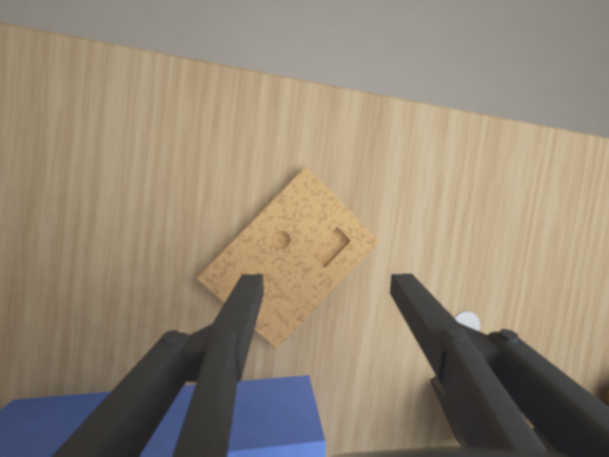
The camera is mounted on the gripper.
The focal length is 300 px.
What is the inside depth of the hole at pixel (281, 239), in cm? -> 0.4 centimeters
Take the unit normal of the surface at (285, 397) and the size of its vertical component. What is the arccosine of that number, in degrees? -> 90°
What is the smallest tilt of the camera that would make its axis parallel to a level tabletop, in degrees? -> 82°
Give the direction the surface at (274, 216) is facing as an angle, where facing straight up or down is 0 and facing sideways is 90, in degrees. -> 0°
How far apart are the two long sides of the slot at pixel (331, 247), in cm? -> 1.2 centimeters
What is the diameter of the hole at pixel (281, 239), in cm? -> 1.1 centimeters
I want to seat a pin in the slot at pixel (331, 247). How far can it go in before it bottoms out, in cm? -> 0.5 centimeters
